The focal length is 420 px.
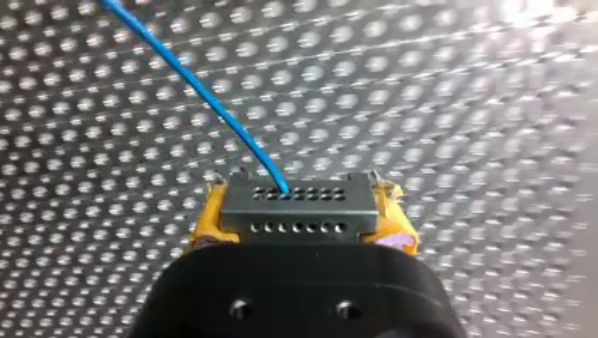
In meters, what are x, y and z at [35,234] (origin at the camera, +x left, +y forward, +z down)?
(0.213, 0.344, 0.043)

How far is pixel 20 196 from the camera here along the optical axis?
1.093ft

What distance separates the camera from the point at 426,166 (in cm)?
27.6

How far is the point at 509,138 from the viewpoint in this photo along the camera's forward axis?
0.859ft

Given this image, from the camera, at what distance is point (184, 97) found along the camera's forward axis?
0.940ft

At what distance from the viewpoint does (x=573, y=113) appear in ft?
0.826

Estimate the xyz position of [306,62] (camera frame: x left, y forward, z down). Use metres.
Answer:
(-0.004, 0.268, -0.075)

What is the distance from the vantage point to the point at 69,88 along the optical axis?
0.972 ft

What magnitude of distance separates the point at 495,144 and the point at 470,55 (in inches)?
2.25

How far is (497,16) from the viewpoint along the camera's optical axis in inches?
9.50

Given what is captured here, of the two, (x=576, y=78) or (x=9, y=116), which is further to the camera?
(x=9, y=116)

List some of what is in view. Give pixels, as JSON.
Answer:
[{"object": "connector", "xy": [296, 204]}]

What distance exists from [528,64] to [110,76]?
26.4 centimetres

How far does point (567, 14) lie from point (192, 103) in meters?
0.230

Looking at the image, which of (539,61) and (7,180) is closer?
(539,61)

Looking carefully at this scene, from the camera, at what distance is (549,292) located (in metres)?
0.292
